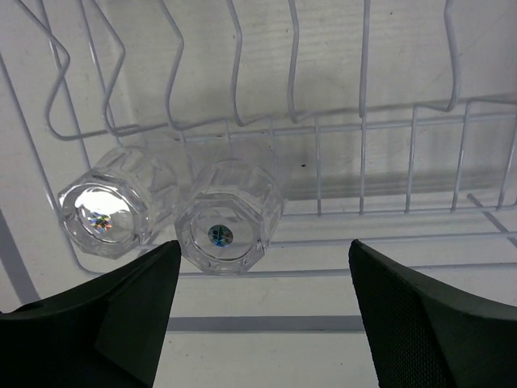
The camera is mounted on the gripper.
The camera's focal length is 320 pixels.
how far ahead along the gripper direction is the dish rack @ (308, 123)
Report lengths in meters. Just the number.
0.105
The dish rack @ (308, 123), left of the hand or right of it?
right
